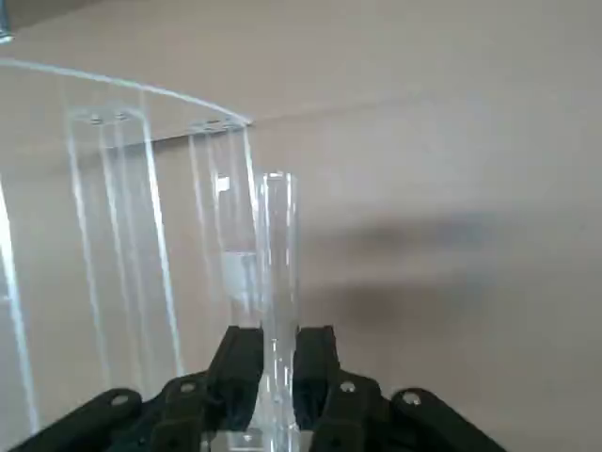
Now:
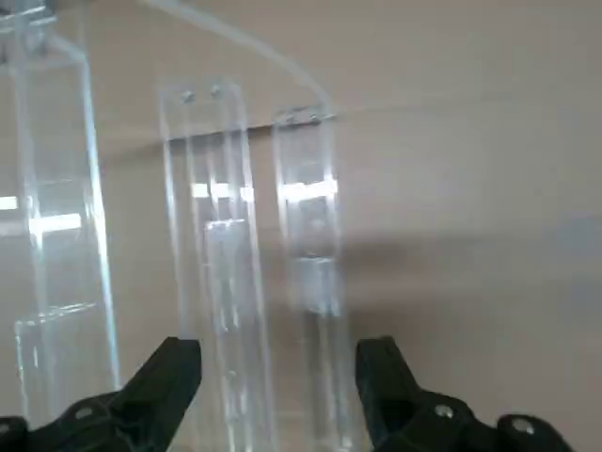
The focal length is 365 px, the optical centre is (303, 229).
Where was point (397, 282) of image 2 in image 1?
[313, 273]
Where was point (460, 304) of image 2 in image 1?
[369, 292]
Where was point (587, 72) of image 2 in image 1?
[477, 74]
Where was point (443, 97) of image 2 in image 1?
[348, 101]
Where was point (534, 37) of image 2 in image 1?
[429, 41]
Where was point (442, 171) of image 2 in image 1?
[349, 170]
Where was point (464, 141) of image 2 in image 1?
[368, 142]
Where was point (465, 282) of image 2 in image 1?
[372, 272]
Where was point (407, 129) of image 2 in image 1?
[317, 132]
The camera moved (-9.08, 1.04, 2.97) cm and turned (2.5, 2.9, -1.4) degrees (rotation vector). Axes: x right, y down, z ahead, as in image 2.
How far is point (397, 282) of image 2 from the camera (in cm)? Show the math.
Same point in image 1: (313, 273)
Lens distortion: small
Corrected for the turn = (313, 273) rotated by (-2.5, -2.9, 1.4) degrees = (293, 289)
Shift in x = 293 - 397 = -104 px
Pixels from centre = 293 - 303 = -10 px
Depth = (focal length * move right - pixels from centre * move ahead) / shift = (365 * (-9.08) - (-10) * 2.97) / (-104) = (-3314.2 - (-29.7)) / (-104) = -3284.5 / (-104) = 31.6 cm
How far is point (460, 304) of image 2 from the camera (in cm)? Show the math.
Same point in image 1: (369, 292)
Lens distortion: small
Corrected for the turn = (369, 292) rotated by (-2.5, -2.9, 1.4) degrees = (349, 309)
Shift in x = 349 - 460 = -111 px
Pixels from centre = 349 - 303 = 46 px
Depth = (focal length * move right - pixels from centre * move ahead) / shift = (365 * (-9.08) - 46 * 2.97) / (-111) = (-3314.2 - 136.62) / (-111) = -3450.82 / (-111) = 31.1 cm
